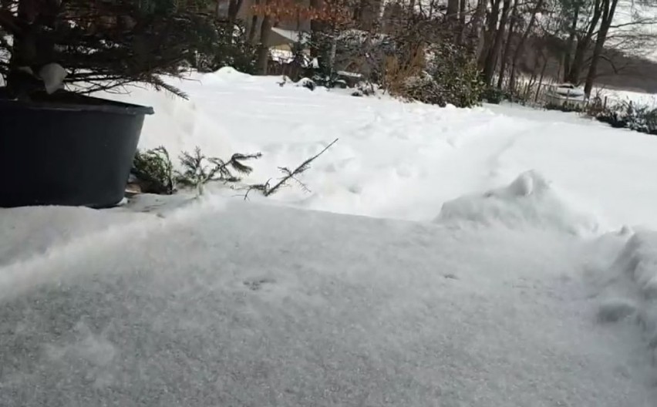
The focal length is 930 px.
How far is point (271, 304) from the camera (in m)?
2.298
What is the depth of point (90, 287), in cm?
229.7
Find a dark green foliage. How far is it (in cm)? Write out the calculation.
Location: (191, 171)
Edges: (131, 171), (261, 156)
Span in pixels = √((261 - 131)² + (171 - 156)²) = 131 px
Actual span ≈ 45.1 cm
Distance from the camera = focal length · actual span / span in pixels = 930 · 45.1 / 131 = 320.2 cm
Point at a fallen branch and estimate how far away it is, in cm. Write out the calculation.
Location: (287, 176)
Edges: (244, 199), (338, 139)
Span in pixels = √((338 - 244)² + (199 - 139)²) = 112 px
Actual span ≈ 40.3 cm
Distance from the camera = focal length · actual span / span in pixels = 930 · 40.3 / 112 = 334.6 cm
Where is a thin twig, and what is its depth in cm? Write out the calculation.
Location: (296, 171)
Edges: (264, 194), (337, 139)
Span in pixels = √((337 - 264)² + (194 - 139)²) = 91 px
Actual span ≈ 32.7 cm
Distance from the camera = focal length · actual span / span in pixels = 930 · 32.7 / 91 = 334.2 cm
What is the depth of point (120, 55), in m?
2.665
